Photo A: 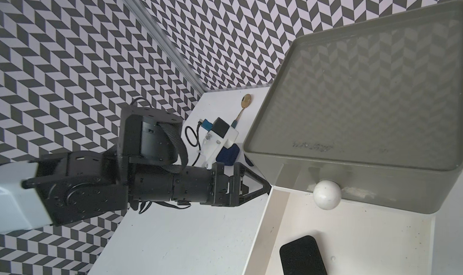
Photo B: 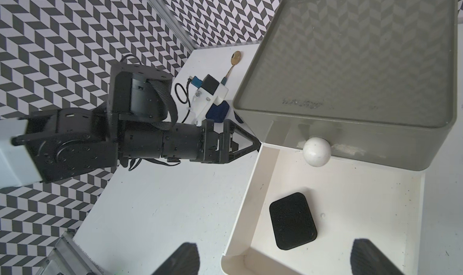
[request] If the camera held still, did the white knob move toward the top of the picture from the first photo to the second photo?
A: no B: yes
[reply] B
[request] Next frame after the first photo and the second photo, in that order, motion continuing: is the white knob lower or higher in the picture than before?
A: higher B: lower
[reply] A
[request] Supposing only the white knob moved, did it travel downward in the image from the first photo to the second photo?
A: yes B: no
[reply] B
